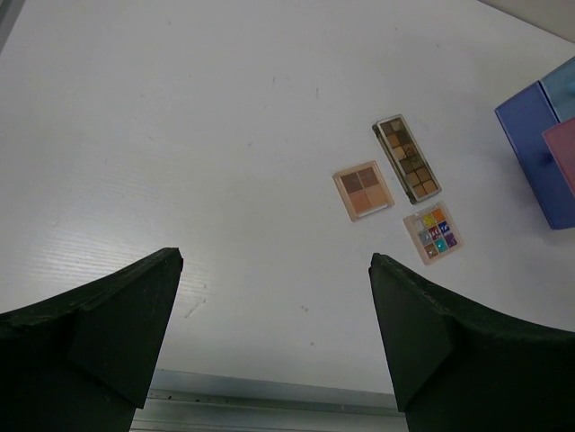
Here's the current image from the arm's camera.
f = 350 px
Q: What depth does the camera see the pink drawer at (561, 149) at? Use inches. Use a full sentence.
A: The estimated depth of the pink drawer at (561, 149) from the camera is 18 in.
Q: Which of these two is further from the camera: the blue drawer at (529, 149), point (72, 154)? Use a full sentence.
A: For the blue drawer at (529, 149) versus point (72, 154), the deeper object is the blue drawer at (529, 149).
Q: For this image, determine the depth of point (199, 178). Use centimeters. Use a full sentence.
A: Seen from the camera, point (199, 178) lies at a depth of 41 cm.
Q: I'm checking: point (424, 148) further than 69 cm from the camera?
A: no
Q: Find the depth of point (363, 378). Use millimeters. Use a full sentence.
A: The range from the camera to point (363, 378) is 413 mm.
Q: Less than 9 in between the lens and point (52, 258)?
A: no
